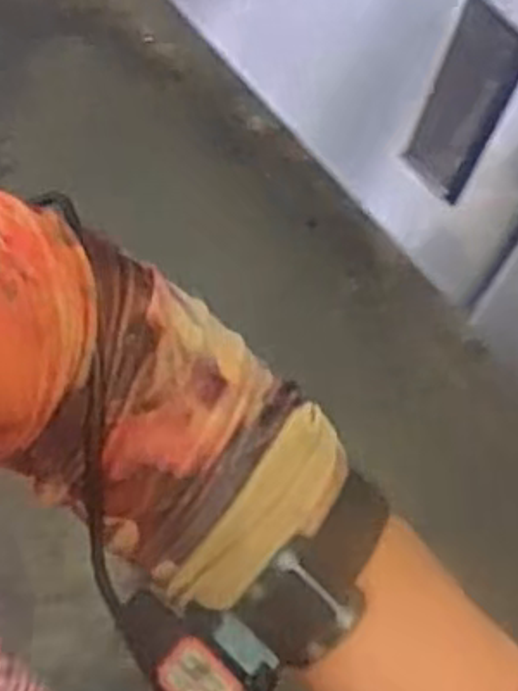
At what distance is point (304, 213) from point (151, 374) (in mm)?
1262

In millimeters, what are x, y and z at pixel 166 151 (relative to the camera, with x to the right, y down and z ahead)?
(-161, -339, 1703)

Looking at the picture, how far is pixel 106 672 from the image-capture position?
132.3cm

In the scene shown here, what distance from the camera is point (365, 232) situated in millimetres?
1541

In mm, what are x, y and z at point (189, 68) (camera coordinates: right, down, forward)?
(-121, -478, 1671)

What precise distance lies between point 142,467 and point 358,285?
122.1 cm

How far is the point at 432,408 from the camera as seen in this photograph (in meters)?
1.53

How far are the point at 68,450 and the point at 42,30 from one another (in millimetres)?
1525

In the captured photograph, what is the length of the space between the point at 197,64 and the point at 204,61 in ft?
0.05

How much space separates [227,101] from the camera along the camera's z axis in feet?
5.42

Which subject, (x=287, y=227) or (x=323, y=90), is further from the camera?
(x=287, y=227)

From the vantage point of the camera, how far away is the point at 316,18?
4.354 feet

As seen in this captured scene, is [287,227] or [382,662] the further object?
[287,227]

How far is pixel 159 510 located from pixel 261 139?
4.358ft

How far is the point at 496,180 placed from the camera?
115.6 cm

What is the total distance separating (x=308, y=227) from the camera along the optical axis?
1.59m

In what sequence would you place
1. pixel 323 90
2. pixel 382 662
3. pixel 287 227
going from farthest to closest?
pixel 287 227 → pixel 323 90 → pixel 382 662

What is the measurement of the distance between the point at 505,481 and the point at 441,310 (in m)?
0.26

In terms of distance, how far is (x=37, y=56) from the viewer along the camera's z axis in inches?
68.45

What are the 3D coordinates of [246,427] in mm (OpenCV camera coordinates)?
(-5, 28, 369)

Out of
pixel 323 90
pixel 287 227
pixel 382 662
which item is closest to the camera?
pixel 382 662

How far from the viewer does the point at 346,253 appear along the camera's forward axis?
156.2 cm
